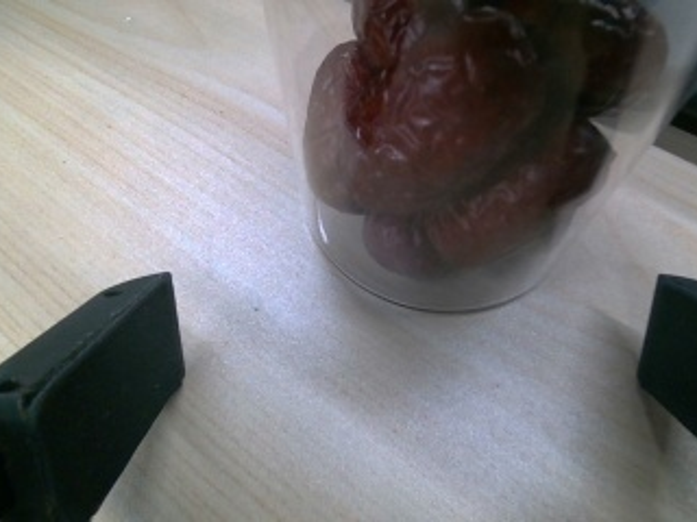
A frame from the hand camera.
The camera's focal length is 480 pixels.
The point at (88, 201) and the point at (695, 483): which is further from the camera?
the point at (88, 201)

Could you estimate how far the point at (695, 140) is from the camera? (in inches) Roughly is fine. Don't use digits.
five inches

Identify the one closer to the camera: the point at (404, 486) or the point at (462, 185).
the point at (462, 185)

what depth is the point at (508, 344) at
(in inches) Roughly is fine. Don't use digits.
four inches

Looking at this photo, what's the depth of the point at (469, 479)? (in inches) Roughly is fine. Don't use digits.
three inches

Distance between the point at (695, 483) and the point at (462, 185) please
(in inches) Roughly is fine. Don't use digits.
three inches

